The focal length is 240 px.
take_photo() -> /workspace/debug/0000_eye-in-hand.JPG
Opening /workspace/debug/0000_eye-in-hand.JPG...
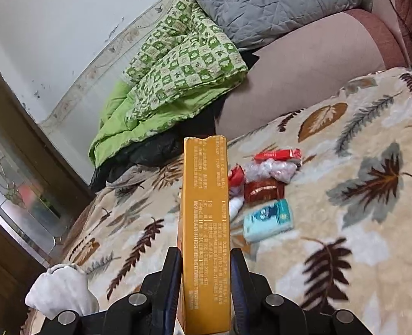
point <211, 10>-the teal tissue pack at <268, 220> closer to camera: the teal tissue pack at <268, 220>
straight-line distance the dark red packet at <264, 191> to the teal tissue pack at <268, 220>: 7 cm
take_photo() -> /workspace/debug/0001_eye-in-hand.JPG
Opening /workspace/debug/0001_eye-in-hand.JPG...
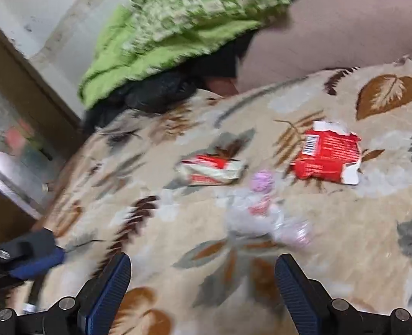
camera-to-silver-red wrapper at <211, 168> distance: 33 cm
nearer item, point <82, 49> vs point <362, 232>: point <362, 232>
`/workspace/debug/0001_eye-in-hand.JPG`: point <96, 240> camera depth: 41 cm
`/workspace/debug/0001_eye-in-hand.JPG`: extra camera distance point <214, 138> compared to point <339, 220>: 23 cm
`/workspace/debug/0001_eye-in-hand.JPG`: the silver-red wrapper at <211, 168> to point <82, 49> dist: 103 cm
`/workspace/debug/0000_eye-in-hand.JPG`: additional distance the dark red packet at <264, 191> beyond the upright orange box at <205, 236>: 28 cm
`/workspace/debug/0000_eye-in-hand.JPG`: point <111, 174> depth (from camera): 85 cm
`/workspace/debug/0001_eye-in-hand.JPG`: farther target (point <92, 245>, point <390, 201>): point <92, 245>
